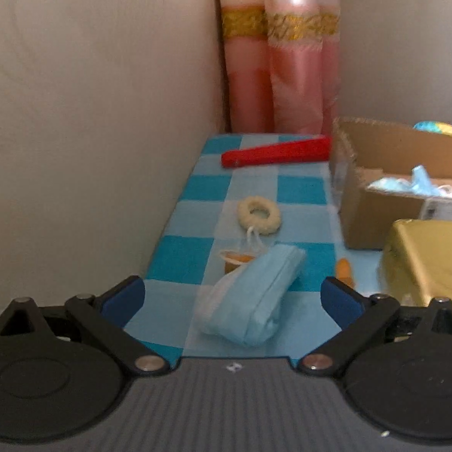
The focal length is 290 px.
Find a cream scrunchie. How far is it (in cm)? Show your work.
Location: (270, 224)
Opposite edges: (237, 215), (280, 215)
Size in pixels = 280 - 237 = 43 px
Physical size ≈ 4.1 cm
Depth = focal length * physical size / size in pixels = 290 * 4.1 / 43 = 27.7 cm
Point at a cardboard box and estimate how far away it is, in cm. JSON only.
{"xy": [369, 150], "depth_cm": 30.7}
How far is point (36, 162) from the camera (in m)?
0.114
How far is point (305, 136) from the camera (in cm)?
42.6
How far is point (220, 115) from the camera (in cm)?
53.1
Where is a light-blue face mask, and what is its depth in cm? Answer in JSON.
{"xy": [240, 309], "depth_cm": 16.8}
